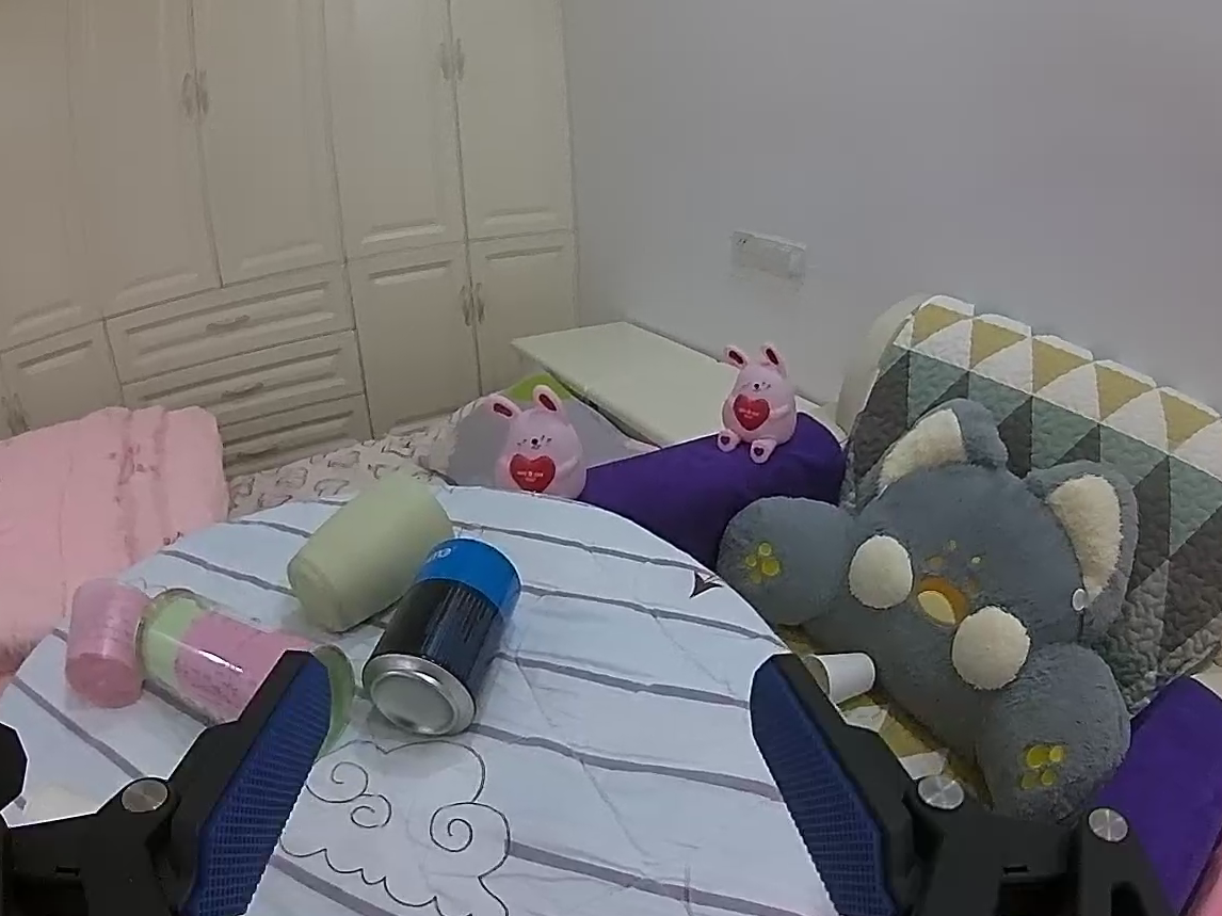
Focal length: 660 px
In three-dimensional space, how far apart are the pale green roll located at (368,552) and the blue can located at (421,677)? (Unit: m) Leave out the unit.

0.13

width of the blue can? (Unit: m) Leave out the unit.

0.06

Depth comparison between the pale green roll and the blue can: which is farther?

pale green roll

